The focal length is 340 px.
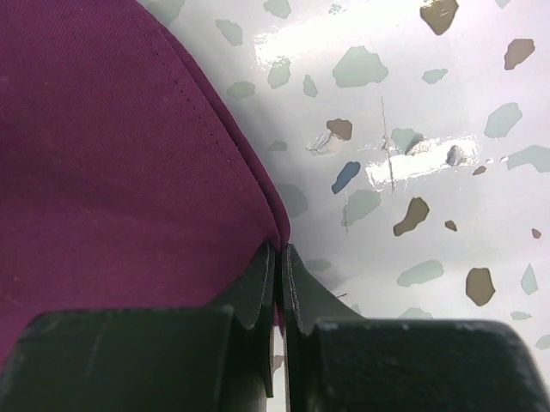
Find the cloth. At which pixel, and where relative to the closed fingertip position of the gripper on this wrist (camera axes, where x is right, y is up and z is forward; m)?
(104,172), offset (-0.074, 0.035, -0.006)

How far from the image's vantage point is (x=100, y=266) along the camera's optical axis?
16.3cm

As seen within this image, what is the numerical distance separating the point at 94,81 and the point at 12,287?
0.377 ft

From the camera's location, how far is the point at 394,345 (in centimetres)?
3.2

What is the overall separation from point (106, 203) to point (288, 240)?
0.271 ft

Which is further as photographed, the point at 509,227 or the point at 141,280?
the point at 141,280

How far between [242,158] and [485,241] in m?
0.110

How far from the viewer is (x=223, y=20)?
0.419ft

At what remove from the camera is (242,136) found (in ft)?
0.447

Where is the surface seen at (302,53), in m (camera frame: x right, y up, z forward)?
(0.008, 0.060, 0.128)

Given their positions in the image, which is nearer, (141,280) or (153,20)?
(153,20)

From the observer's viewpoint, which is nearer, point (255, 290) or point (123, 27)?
point (255, 290)

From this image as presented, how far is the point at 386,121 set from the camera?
0.133 m

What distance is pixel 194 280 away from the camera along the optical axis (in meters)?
0.161

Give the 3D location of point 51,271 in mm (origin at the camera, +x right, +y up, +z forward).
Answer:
(-114, -30, 166)

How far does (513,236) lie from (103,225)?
181mm

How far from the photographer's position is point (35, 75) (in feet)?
0.436

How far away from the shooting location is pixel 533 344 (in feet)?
0.526
